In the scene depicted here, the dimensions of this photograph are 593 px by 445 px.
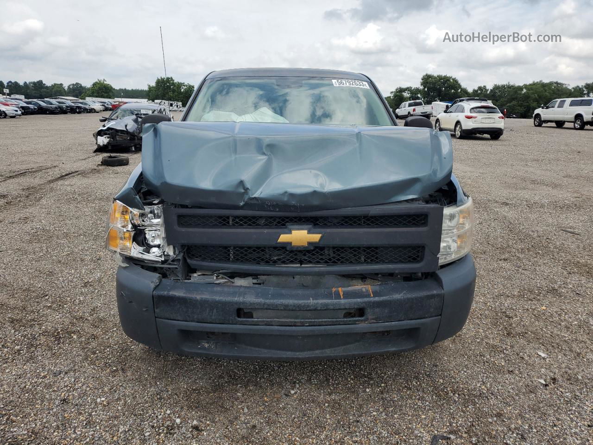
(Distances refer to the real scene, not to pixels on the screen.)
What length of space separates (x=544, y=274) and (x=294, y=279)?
315cm

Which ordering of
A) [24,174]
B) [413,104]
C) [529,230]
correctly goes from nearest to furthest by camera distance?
[529,230], [24,174], [413,104]

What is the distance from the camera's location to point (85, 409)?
2.32 metres

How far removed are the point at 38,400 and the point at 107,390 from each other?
1.17ft

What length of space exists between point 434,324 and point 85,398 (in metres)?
2.00

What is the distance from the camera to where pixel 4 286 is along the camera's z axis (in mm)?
3844

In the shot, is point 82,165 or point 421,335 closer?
point 421,335

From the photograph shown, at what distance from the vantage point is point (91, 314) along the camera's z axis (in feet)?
11.1

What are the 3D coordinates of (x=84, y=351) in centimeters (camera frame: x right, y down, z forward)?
(-144, 87, 287)

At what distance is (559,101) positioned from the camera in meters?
25.0

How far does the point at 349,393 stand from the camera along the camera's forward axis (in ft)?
8.19

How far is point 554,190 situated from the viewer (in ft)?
27.5

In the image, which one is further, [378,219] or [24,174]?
[24,174]

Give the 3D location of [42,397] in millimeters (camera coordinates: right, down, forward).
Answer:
(-1442, 995, 2400)

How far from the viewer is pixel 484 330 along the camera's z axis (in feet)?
10.6

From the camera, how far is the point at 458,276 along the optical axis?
2.30 meters

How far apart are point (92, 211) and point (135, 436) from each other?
202 inches

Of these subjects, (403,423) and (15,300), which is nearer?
(403,423)

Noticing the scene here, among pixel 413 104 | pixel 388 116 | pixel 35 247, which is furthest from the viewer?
pixel 413 104

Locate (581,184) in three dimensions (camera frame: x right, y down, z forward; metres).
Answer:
(6.08, -0.82, 9.04)

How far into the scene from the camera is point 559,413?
7.64ft

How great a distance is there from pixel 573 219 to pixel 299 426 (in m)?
5.93

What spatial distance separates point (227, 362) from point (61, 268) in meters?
2.46
